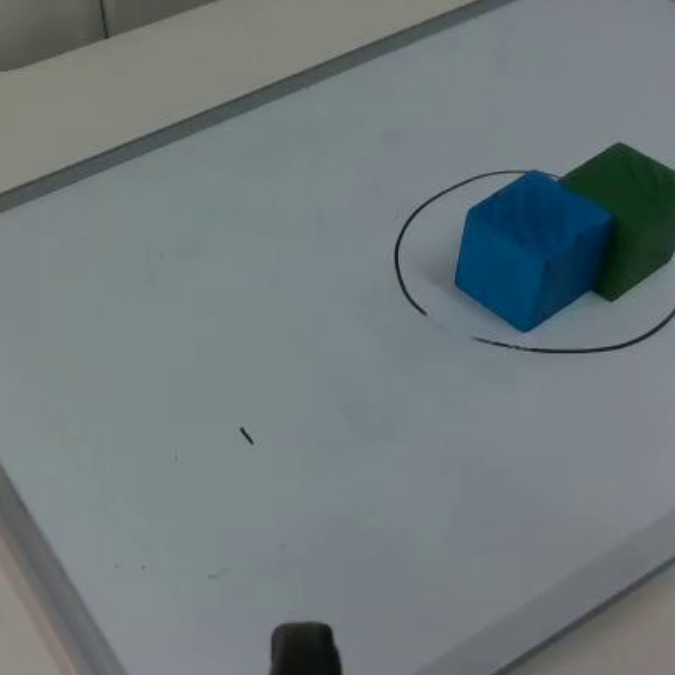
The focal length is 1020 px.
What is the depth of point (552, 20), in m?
0.71
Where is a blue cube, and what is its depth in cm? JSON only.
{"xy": [537, 237], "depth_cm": 48.7}
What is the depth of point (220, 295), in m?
0.55
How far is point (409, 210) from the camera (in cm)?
58.8
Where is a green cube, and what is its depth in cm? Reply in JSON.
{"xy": [649, 197], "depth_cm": 50.3}
